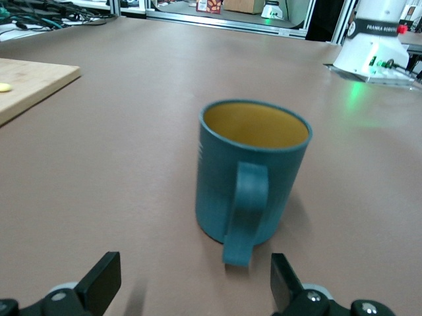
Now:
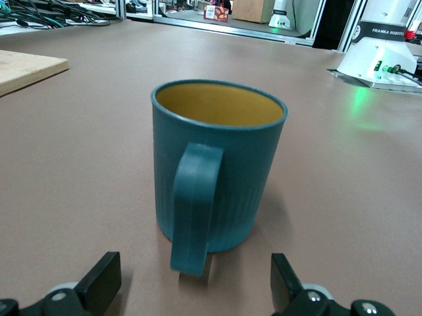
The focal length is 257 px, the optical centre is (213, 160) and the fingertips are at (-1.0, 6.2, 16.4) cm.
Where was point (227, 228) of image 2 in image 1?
[262, 226]
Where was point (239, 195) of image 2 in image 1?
[274, 199]
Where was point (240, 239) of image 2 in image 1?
[270, 234]
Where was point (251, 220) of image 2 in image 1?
[279, 218]
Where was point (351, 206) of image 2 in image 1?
[357, 200]
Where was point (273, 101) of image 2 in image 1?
[297, 119]
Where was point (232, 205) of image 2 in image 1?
[269, 207]
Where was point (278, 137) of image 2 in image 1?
[304, 152]
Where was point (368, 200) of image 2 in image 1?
[371, 194]
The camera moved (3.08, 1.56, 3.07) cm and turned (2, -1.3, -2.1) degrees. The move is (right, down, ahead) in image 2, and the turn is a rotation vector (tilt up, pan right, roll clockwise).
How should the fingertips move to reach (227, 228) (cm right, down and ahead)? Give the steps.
In image 1: (262, 226)
Lens distortion: small
With the camera's turn undone = (262, 226) rotated by (-2, 1.3, 2.1) degrees = (266, 238)
Disparity in x = 266 − 227 = 39 px
Pixels from centre = 266 − 213 = 53 px
Depth = (focal length × move right − pixels from centre × move ahead) ÷ disparity = (257 × 3.08 − 53 × 3.07) ÷ 39 = (791.56 − 162.71) ÷ 39 = 628.85 ÷ 39 = 16.1 cm
Right of the camera = (x − centre x) × depth ÷ focal length = (227 − 213) × 16.1 ÷ 257 = 0.9 cm
Down from the camera = (y − centre y) × depth ÷ focal length = (228 − 160) × 16.1 ÷ 257 = 4.3 cm
Offset = (right, down, depth) − fingertips = (0.9, 4.3, 16.1) − (-1.0, 6.2, 16.4) = (1.9, -1.9, -0.3) cm
Between the fingers? no
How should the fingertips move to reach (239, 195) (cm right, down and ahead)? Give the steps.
In image 1: (274, 199)
Lens distortion: small
With the camera's turn undone = (274, 199) rotated by (-2, 1.3, 2.1) degrees = (279, 211)
Disparity in x = 279 − 239 = 40 px
Pixels from centre = 279 − 213 = 66 px
Depth = (focal length × move right − pixels from centre × move ahead) ÷ disparity = (257 × 3.08 − 66 × 3.07) ÷ 40 = (791.56 − 202.62) ÷ 40 = 588.94 ÷ 40 = 14.7 cm
Right of the camera = (x − centre x) × depth ÷ focal length = (239 − 213) × 14.7 ÷ 257 = 1.5 cm
Down from the camera = (y − centre y) × depth ÷ focal length = (195 − 160) × 14.7 ÷ 257 = 2.0 cm
Offset = (right, down, depth) − fingertips = (1.5, 2.0, 14.7) − (-1.0, 6.2, 16.4) = (2.5, -4.2, -1.7) cm
Between the fingers? no
